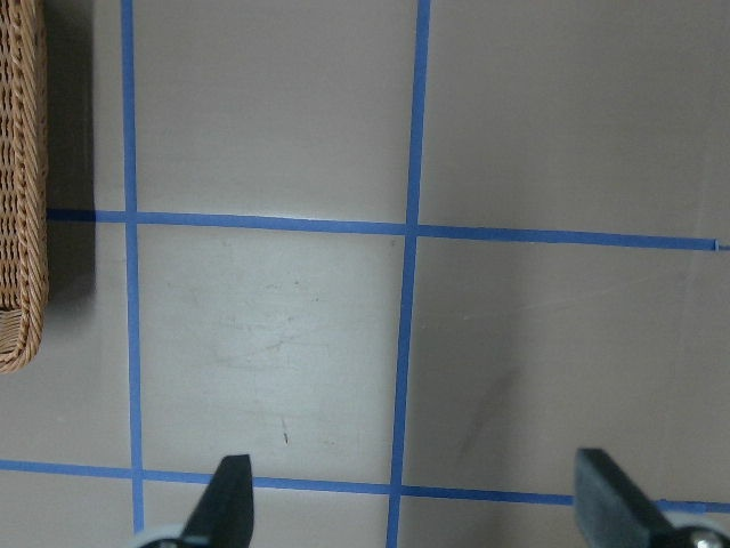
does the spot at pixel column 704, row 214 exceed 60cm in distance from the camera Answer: No
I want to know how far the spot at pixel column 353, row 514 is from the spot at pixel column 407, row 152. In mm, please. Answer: 331
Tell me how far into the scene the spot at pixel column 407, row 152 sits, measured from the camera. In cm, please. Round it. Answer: 44
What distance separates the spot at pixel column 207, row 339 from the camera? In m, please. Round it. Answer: 0.47
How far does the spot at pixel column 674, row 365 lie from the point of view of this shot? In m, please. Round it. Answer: 0.46
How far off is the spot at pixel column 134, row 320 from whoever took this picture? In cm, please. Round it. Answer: 47
